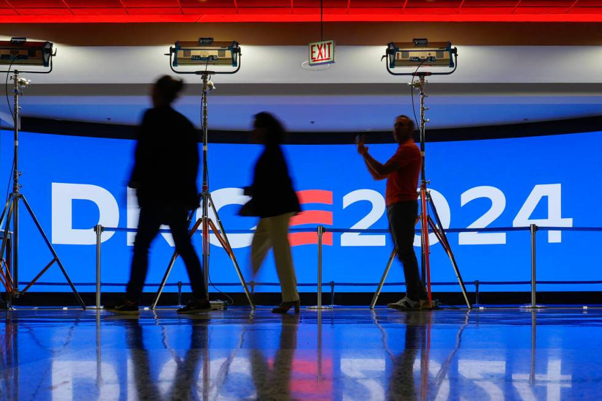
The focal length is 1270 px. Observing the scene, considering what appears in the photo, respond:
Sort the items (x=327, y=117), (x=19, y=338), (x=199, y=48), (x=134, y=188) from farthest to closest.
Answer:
(x=327, y=117) → (x=199, y=48) → (x=134, y=188) → (x=19, y=338)

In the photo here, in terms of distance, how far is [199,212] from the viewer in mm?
15227

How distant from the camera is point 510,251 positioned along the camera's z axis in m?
17.5

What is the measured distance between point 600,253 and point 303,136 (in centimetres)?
458

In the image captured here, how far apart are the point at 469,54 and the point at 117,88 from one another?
342 centimetres

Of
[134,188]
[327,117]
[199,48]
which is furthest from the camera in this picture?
[327,117]

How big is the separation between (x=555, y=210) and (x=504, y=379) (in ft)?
48.3

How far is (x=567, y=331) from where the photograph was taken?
5246 millimetres

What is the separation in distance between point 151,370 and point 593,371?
1060 millimetres

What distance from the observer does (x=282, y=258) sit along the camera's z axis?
24.5ft

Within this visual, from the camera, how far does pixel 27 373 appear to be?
115 inches

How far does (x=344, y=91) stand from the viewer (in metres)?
12.3

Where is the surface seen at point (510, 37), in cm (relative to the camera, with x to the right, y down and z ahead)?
(201, -157, 1220)

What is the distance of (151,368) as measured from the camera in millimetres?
3064

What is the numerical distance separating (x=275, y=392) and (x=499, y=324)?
3.67 metres

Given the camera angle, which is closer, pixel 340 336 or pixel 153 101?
pixel 340 336

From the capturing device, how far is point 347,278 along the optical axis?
18.1 metres

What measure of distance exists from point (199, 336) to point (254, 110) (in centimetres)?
1078

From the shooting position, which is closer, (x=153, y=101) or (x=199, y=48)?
(x=153, y=101)

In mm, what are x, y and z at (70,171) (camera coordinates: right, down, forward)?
(-3125, -391, 17172)

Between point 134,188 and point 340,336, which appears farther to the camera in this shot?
point 134,188

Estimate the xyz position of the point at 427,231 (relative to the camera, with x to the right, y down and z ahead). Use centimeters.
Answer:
(101, 25, 1011)

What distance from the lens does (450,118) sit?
16797mm
